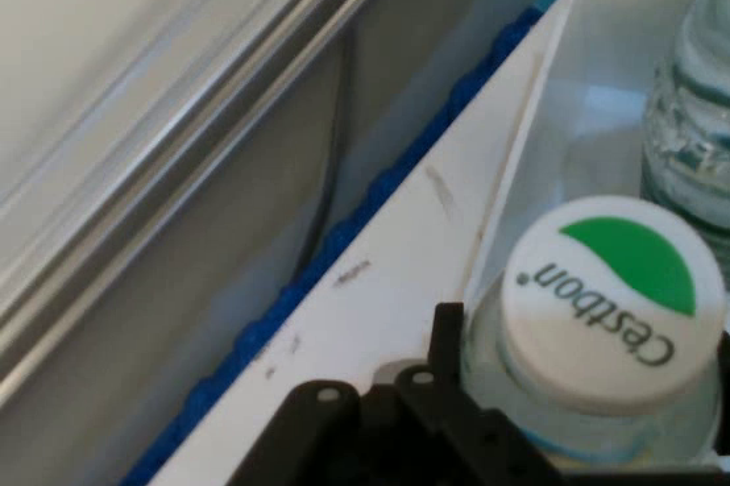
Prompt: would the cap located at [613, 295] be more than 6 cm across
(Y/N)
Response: N.

